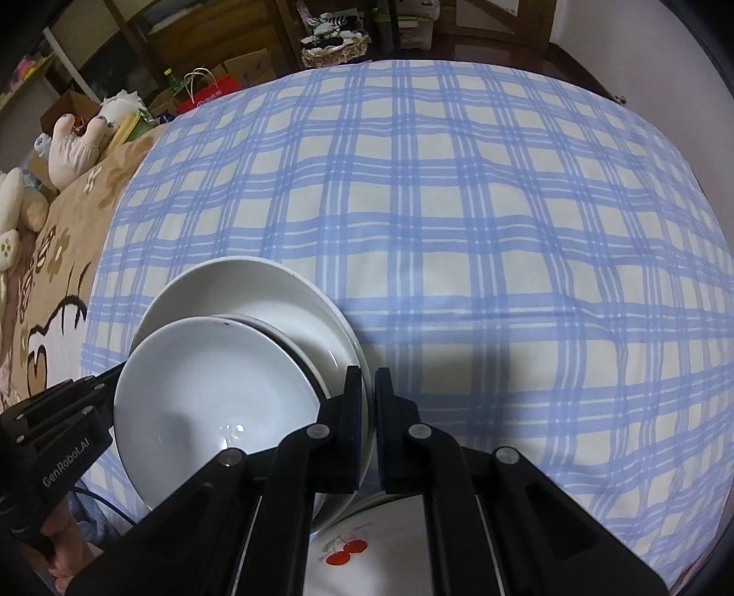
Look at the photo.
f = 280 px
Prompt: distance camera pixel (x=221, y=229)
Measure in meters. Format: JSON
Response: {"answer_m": 0.209}

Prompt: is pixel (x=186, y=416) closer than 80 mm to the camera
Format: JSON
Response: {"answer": false}

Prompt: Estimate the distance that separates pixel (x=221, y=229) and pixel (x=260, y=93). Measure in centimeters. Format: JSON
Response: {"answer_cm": 21.3}

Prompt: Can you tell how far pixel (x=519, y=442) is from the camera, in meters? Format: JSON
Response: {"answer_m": 0.131}

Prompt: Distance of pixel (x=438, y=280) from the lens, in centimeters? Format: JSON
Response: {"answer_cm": 16.3}

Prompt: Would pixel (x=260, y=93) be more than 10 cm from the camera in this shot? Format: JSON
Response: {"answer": true}

